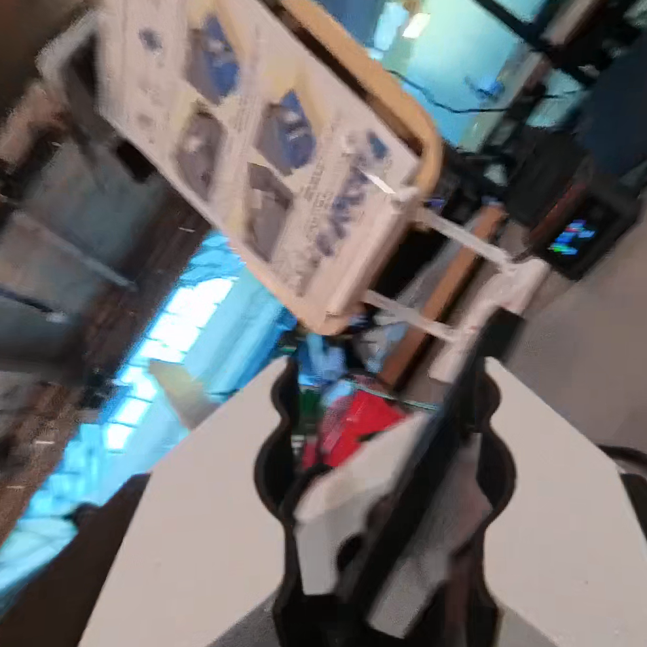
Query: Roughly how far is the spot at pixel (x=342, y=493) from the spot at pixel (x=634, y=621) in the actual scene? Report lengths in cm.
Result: 13.6
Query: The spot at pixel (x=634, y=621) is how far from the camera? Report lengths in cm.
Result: 5.8
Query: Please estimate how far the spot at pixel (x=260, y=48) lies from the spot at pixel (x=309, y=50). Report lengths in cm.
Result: 6.6
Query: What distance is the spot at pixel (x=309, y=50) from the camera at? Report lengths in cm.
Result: 57.5
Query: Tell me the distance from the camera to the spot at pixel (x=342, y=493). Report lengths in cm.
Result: 18.7
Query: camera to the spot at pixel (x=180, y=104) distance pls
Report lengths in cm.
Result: 73.2
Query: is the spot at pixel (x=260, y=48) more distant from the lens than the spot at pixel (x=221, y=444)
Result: yep
